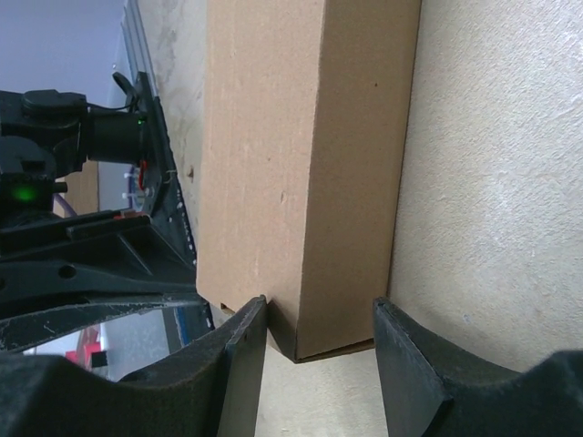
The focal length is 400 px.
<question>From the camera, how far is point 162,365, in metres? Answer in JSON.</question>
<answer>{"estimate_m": 0.08}</answer>
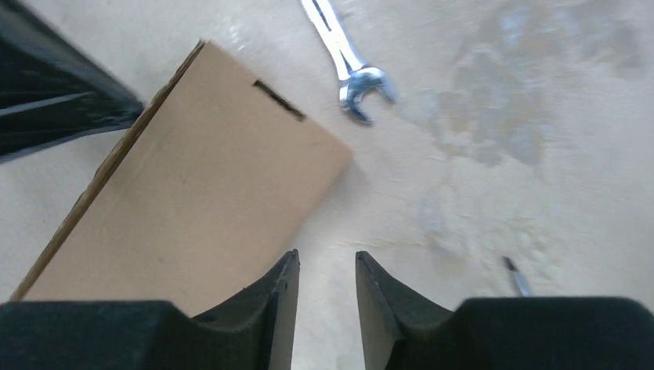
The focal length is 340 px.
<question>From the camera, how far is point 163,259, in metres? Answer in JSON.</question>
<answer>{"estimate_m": 0.17}</answer>
